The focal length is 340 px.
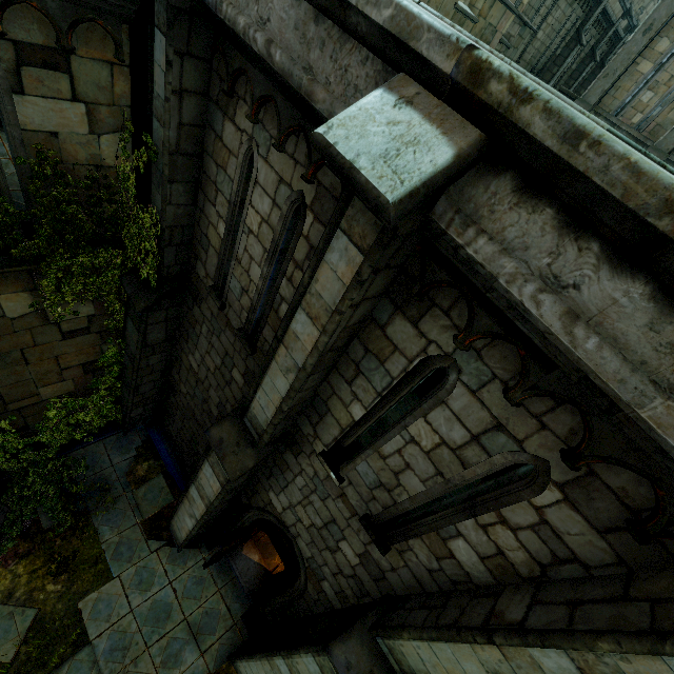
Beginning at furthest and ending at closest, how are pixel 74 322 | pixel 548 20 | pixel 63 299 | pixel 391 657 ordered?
pixel 548 20 > pixel 74 322 > pixel 63 299 > pixel 391 657

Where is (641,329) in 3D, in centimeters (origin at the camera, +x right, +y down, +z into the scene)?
(153, -4, 170)

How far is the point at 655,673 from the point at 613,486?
962 millimetres

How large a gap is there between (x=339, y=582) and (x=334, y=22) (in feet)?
21.6

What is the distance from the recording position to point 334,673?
4461 mm

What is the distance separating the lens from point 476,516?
3041mm

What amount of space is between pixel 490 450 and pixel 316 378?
187 cm

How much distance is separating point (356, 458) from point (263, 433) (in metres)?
1.36

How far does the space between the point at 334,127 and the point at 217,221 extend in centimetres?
335

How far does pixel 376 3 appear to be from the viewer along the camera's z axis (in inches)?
79.1

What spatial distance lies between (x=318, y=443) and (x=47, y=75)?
5491 millimetres

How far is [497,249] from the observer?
2.04 meters

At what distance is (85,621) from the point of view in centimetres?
699

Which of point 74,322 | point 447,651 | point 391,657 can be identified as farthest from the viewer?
point 74,322

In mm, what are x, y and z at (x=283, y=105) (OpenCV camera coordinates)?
(-511, -2221, 3238)

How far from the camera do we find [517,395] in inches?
94.5

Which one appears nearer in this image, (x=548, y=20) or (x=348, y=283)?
(x=348, y=283)

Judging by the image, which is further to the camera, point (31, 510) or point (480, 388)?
point (31, 510)

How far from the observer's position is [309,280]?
9.91 feet

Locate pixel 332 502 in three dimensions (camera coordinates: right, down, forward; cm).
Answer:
(-7, 237, 481)

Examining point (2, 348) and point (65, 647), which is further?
point (65, 647)

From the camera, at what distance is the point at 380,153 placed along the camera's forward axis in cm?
190

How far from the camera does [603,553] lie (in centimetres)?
235
